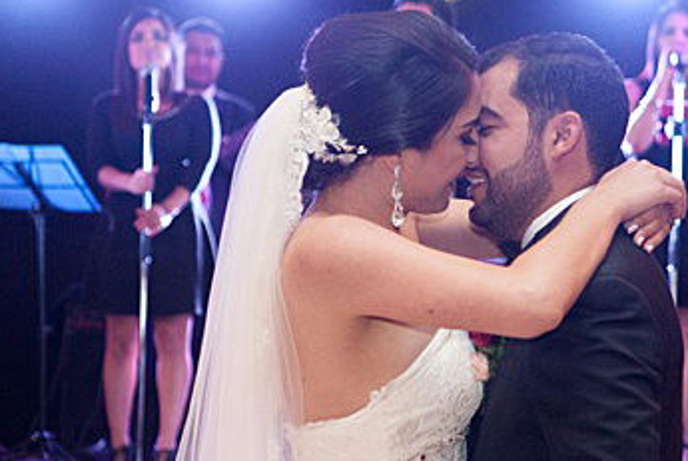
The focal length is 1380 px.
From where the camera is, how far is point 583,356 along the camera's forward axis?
7.48ft

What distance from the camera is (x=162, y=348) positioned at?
6153 mm

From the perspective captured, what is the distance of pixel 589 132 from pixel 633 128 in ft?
11.5

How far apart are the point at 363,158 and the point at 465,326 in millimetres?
455

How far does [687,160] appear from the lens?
6.05 metres

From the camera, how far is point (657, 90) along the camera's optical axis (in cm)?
597

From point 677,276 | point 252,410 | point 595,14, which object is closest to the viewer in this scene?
point 252,410

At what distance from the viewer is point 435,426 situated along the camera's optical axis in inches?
102

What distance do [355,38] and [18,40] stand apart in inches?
258

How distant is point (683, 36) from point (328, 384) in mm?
3936

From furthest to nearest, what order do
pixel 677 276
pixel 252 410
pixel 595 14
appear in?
pixel 595 14 → pixel 677 276 → pixel 252 410

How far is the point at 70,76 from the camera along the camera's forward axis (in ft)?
28.8

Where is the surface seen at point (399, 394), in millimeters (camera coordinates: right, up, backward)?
(105, -308, -2593)

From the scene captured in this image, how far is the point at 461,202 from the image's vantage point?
367cm

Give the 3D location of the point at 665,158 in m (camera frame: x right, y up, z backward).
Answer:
(1.46, 0.33, -6.20)

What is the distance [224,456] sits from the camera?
9.47 feet

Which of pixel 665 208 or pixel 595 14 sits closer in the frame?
pixel 665 208

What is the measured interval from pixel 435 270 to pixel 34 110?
22.3ft

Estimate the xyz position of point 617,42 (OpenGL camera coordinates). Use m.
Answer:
(1.66, 1.14, -8.35)

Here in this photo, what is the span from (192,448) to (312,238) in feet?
2.45

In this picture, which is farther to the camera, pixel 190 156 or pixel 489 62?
pixel 190 156

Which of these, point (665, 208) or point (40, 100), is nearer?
point (665, 208)

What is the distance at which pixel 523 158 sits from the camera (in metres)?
2.58
